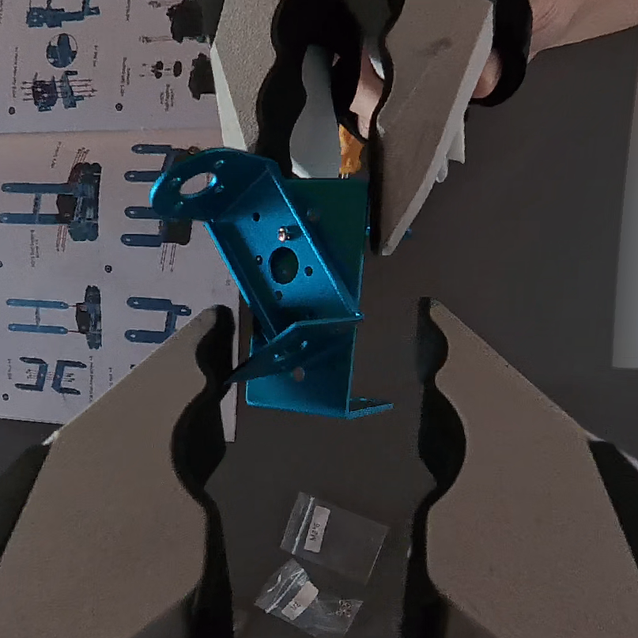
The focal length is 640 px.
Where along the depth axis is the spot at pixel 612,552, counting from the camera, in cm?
about 7.3 centimeters
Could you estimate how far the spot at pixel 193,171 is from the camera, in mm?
about 137 millimeters
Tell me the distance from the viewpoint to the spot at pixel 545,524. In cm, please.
about 7.8 centimeters
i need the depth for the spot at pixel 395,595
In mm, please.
about 392 millimeters
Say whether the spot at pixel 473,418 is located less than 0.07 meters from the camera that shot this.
no
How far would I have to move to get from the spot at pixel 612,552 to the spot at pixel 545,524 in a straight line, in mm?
about 8 millimeters
